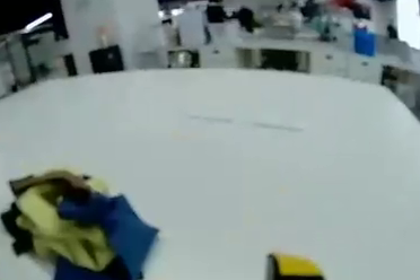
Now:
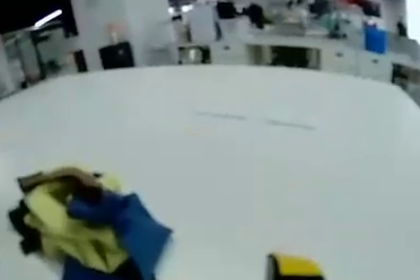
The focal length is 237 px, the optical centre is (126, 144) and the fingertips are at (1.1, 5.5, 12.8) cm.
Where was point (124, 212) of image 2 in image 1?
[112, 212]
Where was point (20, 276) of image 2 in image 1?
[13, 276]
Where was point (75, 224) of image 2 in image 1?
[65, 224]
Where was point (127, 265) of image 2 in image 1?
[115, 264]
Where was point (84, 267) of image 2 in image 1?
[74, 265]
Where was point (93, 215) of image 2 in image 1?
[82, 215]
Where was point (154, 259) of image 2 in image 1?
[141, 257]
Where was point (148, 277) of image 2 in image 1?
[136, 275]
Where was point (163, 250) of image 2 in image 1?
[150, 248]
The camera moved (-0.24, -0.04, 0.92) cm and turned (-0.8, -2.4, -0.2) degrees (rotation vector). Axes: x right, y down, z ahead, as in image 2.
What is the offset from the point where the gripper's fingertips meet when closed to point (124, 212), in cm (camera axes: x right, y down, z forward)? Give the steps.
In image 1: (112, 212)
Lens distortion: small
Corrected for the turn = (112, 212) rotated by (0.8, 2.4, 0.2) degrees = (122, 208)
Parallax in y = 208 - 212 = -4 px, too small to triangulate
Depth by eye ≈ 22.8 cm
Right of the camera ≈ -0.2 cm
Down from the camera ≈ 6.7 cm
Offset = (right, down, depth) - fingertips = (-0.2, 6.7, 22.8) - (1.1, 5.5, 12.8) = (-1.3, 1.2, 10.0) cm
Between the fingers? no
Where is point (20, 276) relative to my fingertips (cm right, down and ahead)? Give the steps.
In image 1: (13, 276)
Lens distortion: too large to triangulate
Depth by eye ≈ 23.4 cm
Right of the camera ≈ -12.8 cm
Down from the camera ≈ 15.9 cm
Offset = (right, down, depth) - fingertips = (-12.8, 15.9, 23.4) - (1.1, 5.5, 12.8) = (-13.9, 10.4, 10.6) cm
Between the fingers? no
